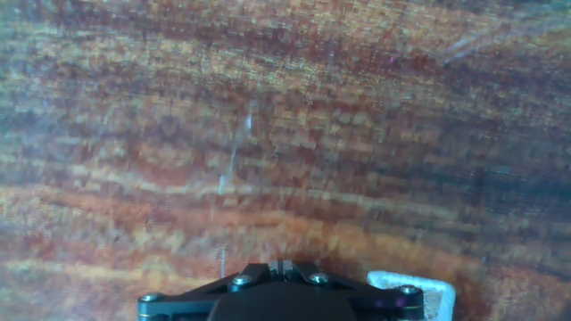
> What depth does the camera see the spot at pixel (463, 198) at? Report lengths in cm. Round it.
27 centimetres
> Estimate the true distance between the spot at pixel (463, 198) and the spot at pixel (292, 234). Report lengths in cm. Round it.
12 centimetres
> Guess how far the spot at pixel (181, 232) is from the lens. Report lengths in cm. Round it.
26 centimetres
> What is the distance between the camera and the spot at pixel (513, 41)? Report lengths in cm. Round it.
26 centimetres
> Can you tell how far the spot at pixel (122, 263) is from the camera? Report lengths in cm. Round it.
27 centimetres
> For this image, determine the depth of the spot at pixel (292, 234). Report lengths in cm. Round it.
27 centimetres
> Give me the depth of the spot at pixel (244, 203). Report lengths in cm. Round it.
26 centimetres
